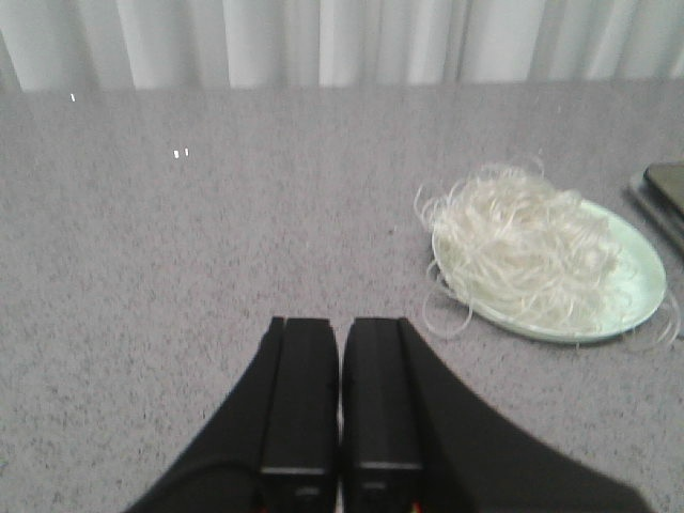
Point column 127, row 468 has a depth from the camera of 32 cm.
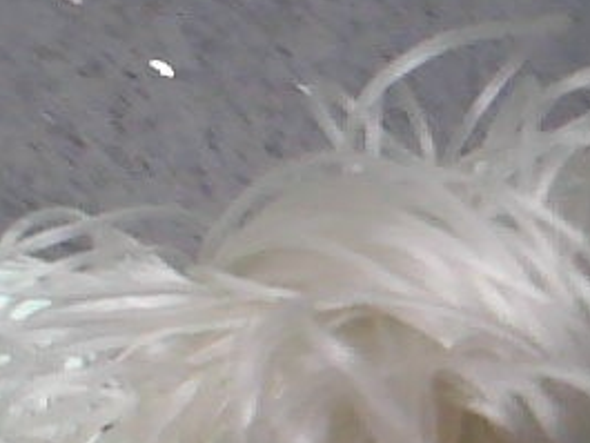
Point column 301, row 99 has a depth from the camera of 39 cm.
